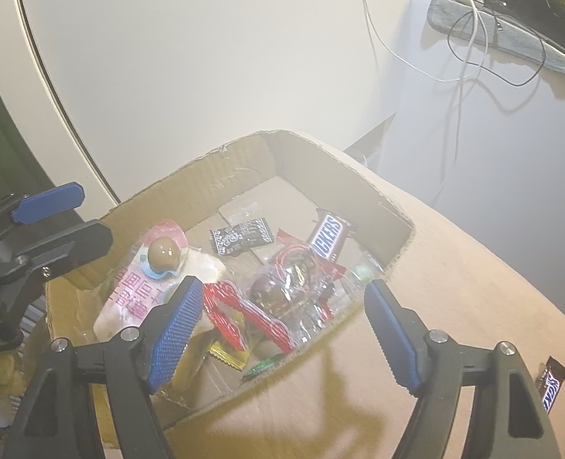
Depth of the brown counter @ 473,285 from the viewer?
18.6 cm
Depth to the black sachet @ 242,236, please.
22.1 cm
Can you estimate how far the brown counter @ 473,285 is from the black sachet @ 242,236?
21.1 cm
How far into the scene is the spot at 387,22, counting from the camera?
34.2 cm
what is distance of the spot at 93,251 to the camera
10.0 cm
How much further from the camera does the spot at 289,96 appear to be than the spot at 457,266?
12.3 cm
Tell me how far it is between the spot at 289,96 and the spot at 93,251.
30.6 cm
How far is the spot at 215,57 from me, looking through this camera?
21.5 cm
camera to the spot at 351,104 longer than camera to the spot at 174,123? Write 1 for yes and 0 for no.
1
